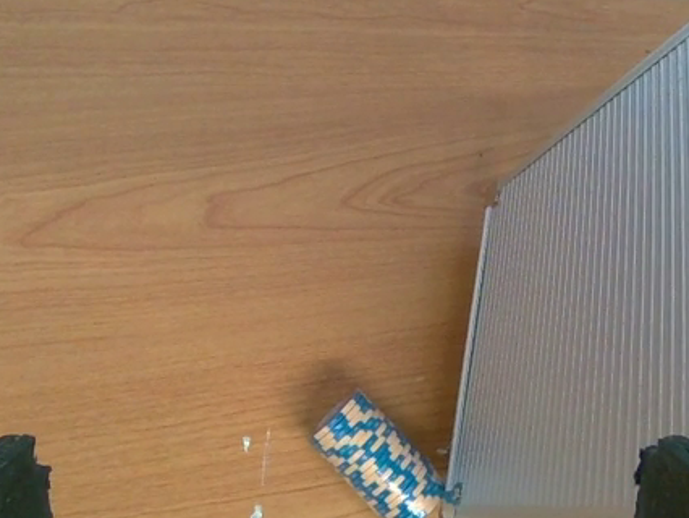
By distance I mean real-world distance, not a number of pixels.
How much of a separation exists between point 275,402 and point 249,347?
0.035 metres

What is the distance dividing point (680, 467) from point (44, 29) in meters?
0.444

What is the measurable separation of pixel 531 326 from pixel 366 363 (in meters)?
0.111

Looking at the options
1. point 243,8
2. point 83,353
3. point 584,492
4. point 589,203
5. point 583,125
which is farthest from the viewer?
point 243,8

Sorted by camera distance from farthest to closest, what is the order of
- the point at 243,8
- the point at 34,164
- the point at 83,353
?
1. the point at 243,8
2. the point at 34,164
3. the point at 83,353

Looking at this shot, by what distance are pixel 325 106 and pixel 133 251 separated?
17.0 centimetres

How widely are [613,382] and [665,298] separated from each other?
0.037 m

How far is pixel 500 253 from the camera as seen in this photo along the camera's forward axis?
1.237 ft

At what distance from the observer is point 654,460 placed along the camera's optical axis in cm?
9.1

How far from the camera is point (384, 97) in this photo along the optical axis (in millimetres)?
464

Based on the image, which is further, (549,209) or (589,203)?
(549,209)

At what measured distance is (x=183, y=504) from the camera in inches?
12.99

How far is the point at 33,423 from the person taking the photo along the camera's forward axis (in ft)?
1.065

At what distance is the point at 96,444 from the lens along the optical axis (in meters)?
0.329

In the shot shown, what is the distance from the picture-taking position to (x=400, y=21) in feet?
1.627

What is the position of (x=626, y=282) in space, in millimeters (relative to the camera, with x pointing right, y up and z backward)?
(112, -9, -252)

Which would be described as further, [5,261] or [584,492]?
[5,261]

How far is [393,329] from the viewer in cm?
39.9

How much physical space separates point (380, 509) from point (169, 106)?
11.01 inches

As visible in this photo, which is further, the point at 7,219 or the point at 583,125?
the point at 7,219

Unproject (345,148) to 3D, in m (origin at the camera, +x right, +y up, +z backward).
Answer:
(0.001, 0.077, -0.438)

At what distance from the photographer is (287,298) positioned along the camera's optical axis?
1.270 feet

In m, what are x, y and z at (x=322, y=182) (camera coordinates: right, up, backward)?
(-0.015, 0.051, -0.424)
